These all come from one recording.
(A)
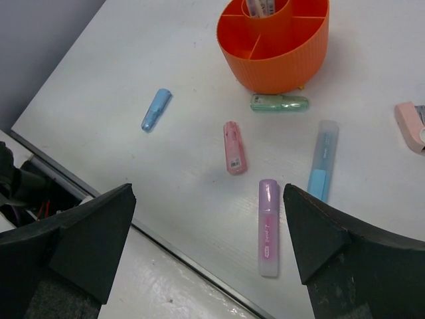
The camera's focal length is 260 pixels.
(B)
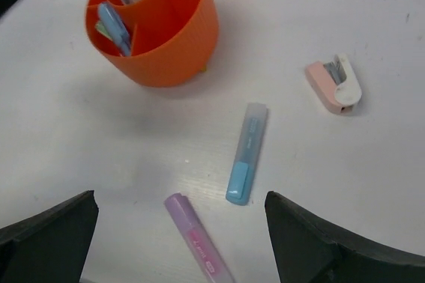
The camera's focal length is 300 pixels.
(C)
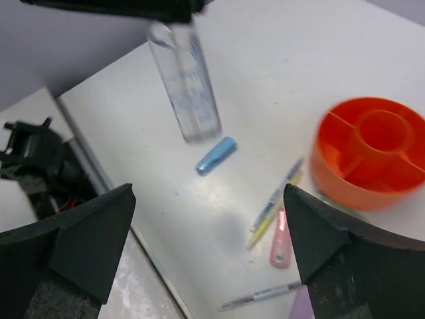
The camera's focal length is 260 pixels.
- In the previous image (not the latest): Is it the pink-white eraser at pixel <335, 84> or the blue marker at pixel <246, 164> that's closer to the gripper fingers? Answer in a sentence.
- Between the pink-white eraser at pixel <335, 84> and the blue marker at pixel <246, 164>, the end effector is closest to the blue marker.
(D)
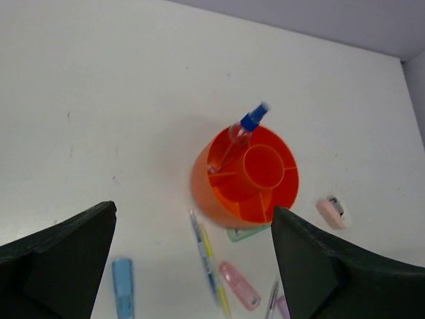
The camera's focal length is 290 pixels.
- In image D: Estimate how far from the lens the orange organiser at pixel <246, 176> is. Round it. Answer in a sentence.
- The distance from the camera to the orange organiser at pixel <246, 176> comes out to 0.37 metres.
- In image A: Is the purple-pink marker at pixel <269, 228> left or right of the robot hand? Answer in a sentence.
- To line up with the purple-pink marker at pixel <269, 228>, the gripper must shift right.
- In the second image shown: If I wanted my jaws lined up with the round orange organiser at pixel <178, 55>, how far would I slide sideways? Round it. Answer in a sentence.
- The sideways correction needed to align the end effector with the round orange organiser at pixel <178, 55> is 0.01 metres left.
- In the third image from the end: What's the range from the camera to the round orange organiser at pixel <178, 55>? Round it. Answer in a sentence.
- The distance between the lens and the round orange organiser at pixel <178, 55> is 0.32 metres.
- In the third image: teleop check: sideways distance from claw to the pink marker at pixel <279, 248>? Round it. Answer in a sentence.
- I need to move sideways to line up with the pink marker at pixel <279, 248>, and the move is 0.09 metres right.
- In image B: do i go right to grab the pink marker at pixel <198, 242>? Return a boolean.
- true
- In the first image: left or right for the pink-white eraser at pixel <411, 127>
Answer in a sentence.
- To grasp the pink-white eraser at pixel <411, 127>, the jaws have to slide right.
